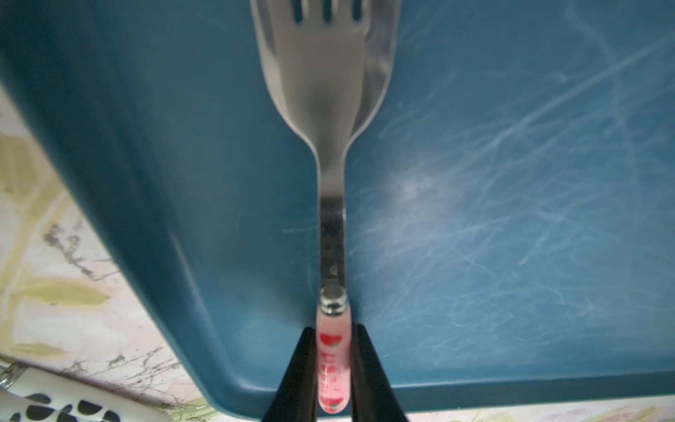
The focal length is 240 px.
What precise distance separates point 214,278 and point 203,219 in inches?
0.97

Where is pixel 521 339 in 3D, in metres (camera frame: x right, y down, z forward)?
(0.092, 0.061, 0.116)

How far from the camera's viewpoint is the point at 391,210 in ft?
0.221

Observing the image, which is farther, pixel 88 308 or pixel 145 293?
pixel 88 308

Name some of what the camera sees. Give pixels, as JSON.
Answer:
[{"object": "fork", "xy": [331, 109]}]

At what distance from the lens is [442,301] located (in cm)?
9.3

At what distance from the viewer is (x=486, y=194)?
66mm

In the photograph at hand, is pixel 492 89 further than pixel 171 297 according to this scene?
No

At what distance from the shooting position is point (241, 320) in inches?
3.80

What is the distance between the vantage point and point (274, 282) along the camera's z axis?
3.29 inches

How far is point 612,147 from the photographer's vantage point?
0.197ft

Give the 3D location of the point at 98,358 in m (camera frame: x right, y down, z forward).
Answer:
(-0.112, 0.068, 0.112)

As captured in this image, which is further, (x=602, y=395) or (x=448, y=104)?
(x=602, y=395)

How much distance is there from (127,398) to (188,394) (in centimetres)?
3.3

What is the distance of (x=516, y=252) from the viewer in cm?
8.0

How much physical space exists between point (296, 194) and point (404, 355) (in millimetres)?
100

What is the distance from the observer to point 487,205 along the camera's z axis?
68mm

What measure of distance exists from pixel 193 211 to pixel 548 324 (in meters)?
0.153
